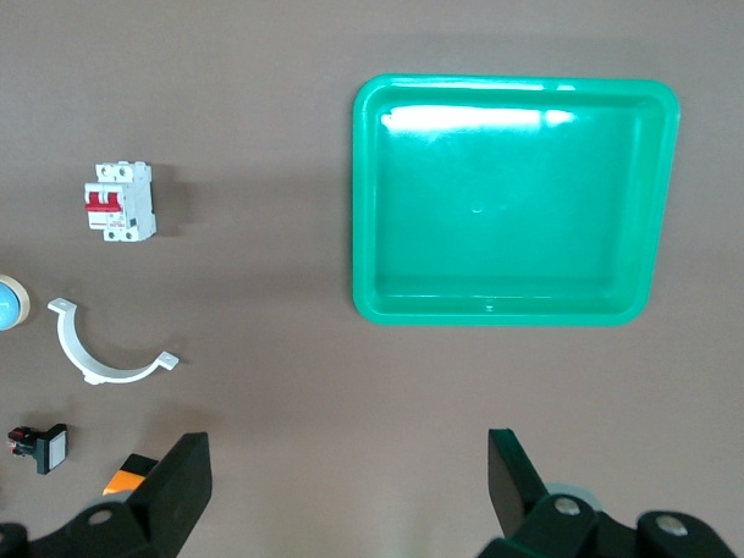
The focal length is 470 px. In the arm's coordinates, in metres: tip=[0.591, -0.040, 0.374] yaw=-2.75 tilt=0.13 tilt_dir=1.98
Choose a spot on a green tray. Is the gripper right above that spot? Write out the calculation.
Green tray: pixel (513, 310)
Where the gripper would land: (365, 240)
Error right in the image ~ 0.166 m
Error up in the image ~ -0.085 m
Image right, in the arm's axes = (cos(yaw), sin(yaw)) = (cos(-2.75), sin(-2.75)) = (-0.924, -0.382)
Image up, in the arm's axes = (-sin(yaw), cos(yaw)) = (0.382, -0.924)
Move = error right * image right + error up * image up = 0.166 * (-0.924, -0.382) + (-0.085) * (0.382, -0.924) = (-0.186, 0.015) m
New position = tip + move = (0.591, -0.040) + (-0.186, 0.015) = (0.405, -0.025) m
Distance to move = sqrt((-0.186)**2 + 0.015**2) = 0.187 m
Lined up (within 0.02 m)? 0.187 >= 0.02, so no
